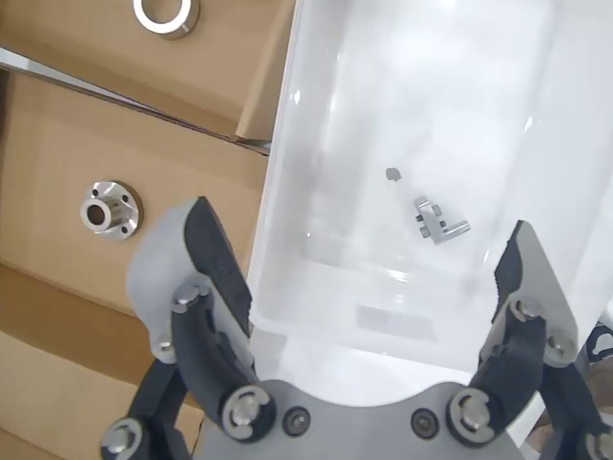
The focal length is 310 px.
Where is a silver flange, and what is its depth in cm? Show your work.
Location: (109, 210)
Edge pixels: (85, 199), (140, 222)
Apparent size = √((140 − 85)² + (222 − 199)²) = 60 px
Real size ≈ 4.9 cm
Distance = focal length × real size / apparent size = 310 × 4.9 / 60 = 25.3 cm
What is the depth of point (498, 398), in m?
0.065
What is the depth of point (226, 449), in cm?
5.5
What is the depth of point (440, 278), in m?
0.290
